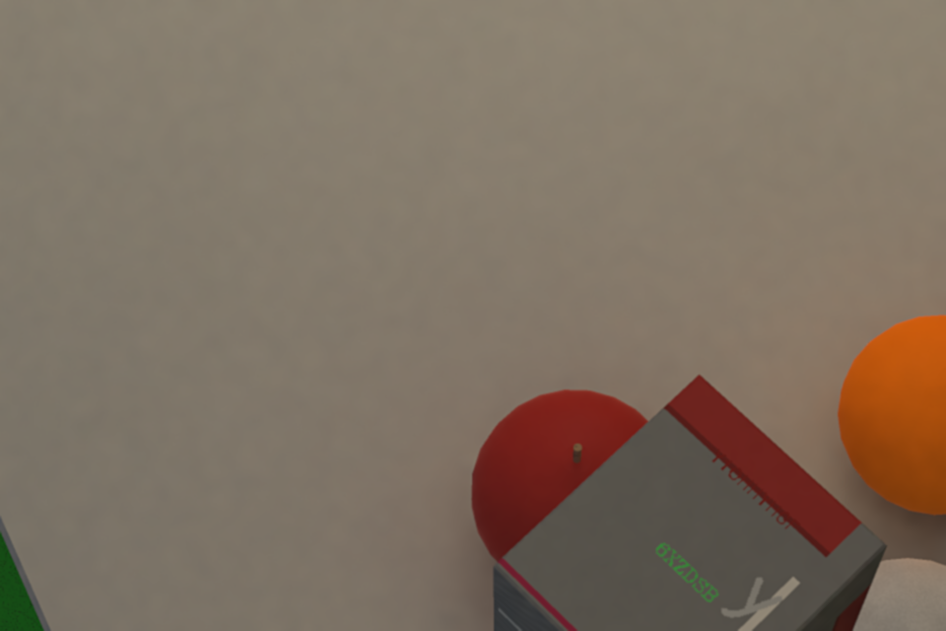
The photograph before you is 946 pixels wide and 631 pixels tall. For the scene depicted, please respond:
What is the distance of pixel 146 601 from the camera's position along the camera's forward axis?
2.788ft

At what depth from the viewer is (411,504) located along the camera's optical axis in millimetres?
862

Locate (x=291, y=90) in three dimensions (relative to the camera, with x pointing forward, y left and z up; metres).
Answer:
(0.926, 0.064, 0.079)

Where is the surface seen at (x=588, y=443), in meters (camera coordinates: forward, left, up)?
(0.806, -0.035, -0.039)

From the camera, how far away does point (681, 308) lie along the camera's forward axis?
0.890m

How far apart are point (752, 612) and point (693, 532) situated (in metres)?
0.024

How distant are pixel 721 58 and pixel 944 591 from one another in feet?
0.760

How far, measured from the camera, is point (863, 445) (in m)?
0.826

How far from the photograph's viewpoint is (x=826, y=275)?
2.933 ft

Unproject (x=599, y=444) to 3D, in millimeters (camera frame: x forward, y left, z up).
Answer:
(806, -39, -39)

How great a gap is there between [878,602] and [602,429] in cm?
9.9

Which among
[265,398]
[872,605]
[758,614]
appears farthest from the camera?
[265,398]

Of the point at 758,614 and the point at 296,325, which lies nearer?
the point at 758,614

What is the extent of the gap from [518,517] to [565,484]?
0.70 inches

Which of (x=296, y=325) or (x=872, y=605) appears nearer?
(x=872, y=605)

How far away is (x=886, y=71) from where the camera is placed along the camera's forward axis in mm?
926

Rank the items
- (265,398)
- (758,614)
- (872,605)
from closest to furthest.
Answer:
(758,614), (872,605), (265,398)

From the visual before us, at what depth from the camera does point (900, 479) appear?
822 mm

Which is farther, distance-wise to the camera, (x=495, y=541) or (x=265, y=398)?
(x=265, y=398)

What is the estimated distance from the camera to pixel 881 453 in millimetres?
821

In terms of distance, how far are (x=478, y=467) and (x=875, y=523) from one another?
5.35 inches

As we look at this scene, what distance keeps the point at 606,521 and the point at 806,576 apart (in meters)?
0.049

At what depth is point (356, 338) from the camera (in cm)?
88.7
